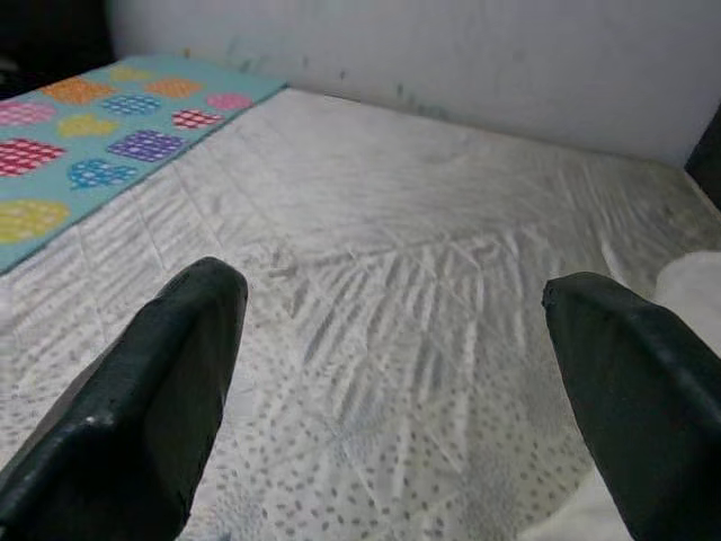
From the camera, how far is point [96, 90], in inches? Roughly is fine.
47 inches

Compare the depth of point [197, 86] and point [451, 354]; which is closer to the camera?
point [451, 354]

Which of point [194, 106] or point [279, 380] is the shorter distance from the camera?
point [279, 380]

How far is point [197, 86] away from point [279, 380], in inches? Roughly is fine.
42 inches

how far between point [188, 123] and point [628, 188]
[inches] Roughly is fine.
44 inches

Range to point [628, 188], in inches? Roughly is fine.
46 inches

